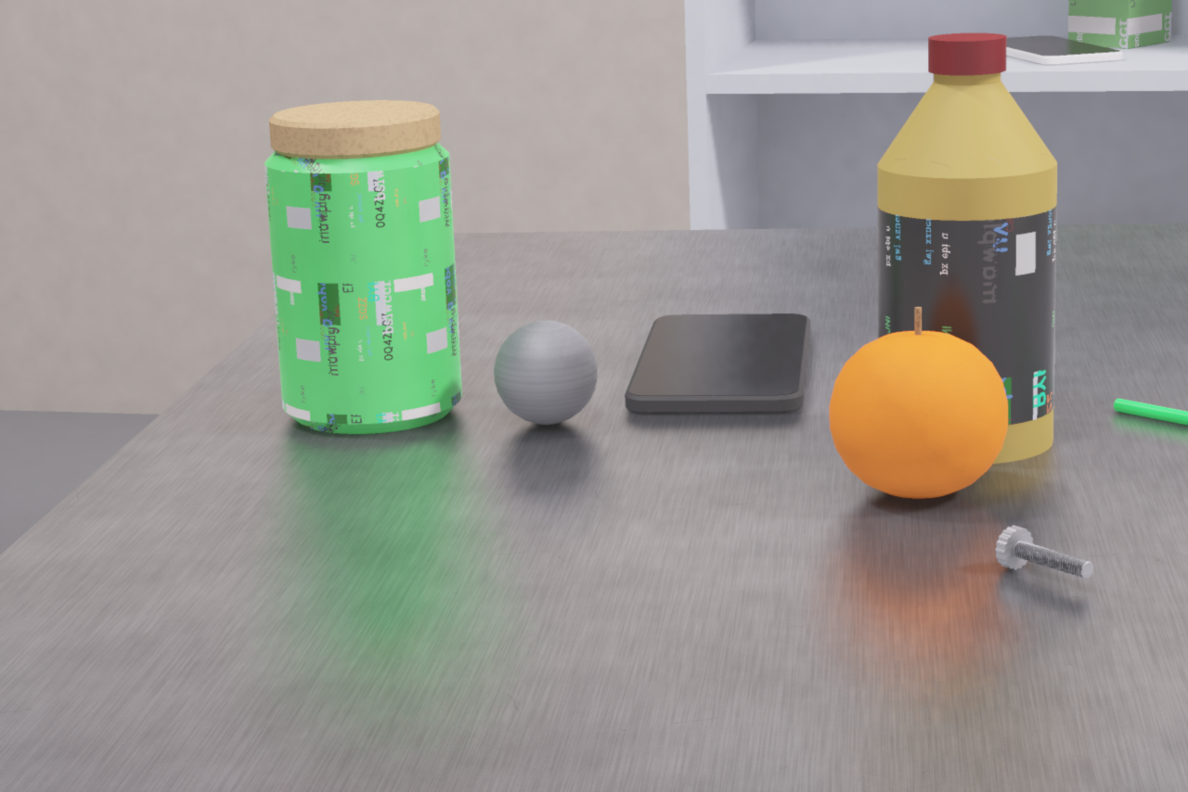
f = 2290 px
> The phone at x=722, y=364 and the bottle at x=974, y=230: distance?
0.187 meters
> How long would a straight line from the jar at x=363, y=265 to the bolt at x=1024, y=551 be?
0.316 meters
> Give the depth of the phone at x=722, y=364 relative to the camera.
1.027 meters
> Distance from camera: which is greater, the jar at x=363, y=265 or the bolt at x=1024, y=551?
the jar
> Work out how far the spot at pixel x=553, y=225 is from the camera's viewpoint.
4.352 meters
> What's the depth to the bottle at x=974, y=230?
0.868 meters
